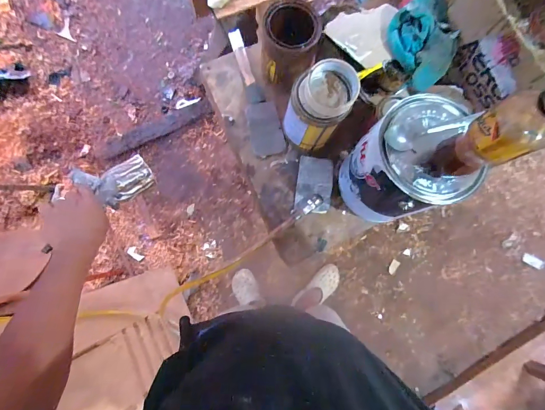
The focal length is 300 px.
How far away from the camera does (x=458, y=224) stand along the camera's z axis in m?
1.33

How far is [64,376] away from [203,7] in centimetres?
80.3

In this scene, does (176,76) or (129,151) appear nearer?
(129,151)

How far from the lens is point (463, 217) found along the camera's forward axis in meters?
1.32

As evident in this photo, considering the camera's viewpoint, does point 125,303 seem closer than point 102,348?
No

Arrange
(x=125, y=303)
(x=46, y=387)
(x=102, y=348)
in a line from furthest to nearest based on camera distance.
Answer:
(x=125, y=303) > (x=102, y=348) > (x=46, y=387)

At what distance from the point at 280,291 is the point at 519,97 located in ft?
3.28

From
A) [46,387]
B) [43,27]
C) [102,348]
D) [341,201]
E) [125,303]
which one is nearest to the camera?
[46,387]

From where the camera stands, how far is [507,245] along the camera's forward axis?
4.342ft

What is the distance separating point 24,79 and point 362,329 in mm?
1844

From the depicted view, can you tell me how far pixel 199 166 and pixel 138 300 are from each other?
593 mm

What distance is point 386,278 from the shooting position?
1295 millimetres

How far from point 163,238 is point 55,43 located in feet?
3.50

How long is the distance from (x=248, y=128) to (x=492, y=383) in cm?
140.0

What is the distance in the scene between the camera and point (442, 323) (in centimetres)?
128.1

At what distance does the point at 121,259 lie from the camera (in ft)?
4.08

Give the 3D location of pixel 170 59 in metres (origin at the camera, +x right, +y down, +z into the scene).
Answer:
(-0.504, -0.718, 1.469)

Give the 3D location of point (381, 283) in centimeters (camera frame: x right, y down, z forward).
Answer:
(47.3, 33.8, 128.6)

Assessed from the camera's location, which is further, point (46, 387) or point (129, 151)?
point (129, 151)

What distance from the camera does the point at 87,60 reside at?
1.42 meters

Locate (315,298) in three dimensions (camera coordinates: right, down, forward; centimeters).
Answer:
(17.7, 38.6, 123.4)

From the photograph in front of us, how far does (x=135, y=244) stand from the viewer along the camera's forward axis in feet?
4.11

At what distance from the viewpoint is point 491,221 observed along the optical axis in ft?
4.41
